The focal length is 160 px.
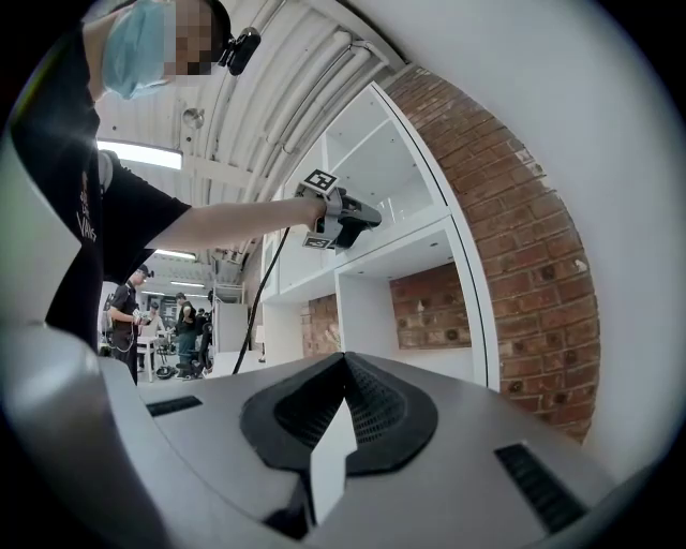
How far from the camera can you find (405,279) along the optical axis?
58.6cm

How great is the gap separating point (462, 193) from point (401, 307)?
0.462 m

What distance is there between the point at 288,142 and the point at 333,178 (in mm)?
1307

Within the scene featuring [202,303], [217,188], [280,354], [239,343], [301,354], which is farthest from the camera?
[202,303]

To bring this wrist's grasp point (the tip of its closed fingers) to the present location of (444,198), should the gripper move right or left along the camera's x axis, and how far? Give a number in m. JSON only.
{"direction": "right", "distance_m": 0.168}

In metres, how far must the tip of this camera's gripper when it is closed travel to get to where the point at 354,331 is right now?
0.288

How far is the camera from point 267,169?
5.637 feet

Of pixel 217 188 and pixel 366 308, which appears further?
pixel 217 188

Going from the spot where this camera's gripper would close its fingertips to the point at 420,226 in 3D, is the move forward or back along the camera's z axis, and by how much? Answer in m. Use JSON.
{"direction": "forward", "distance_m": 0.143}

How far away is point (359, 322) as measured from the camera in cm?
39.9

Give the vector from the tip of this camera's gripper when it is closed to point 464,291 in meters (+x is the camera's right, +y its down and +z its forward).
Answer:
(0.171, -0.028, 0.085)

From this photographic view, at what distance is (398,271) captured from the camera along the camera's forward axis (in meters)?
0.432

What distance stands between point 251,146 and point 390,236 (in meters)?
2.078

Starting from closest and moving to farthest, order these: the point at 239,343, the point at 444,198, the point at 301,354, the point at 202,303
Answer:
the point at 444,198
the point at 301,354
the point at 239,343
the point at 202,303

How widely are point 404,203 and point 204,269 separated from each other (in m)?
5.147

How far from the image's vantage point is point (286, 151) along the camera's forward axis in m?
1.201

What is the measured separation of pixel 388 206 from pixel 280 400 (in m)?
0.663

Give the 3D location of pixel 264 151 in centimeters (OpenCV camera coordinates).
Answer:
(-72.1, -108.6, 116.9)

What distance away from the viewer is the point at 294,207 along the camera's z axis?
0.924ft

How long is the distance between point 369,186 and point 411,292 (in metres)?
0.419

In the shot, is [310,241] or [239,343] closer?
[310,241]

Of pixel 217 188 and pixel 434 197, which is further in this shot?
pixel 217 188

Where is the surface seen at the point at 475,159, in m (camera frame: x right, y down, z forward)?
(0.459, -0.398, 0.405)

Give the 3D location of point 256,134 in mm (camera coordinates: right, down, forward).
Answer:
(-764, -1202, 1051)

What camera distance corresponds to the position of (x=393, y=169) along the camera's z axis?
48.0 centimetres

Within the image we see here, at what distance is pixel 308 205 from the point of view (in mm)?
290

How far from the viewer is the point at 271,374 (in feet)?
0.233
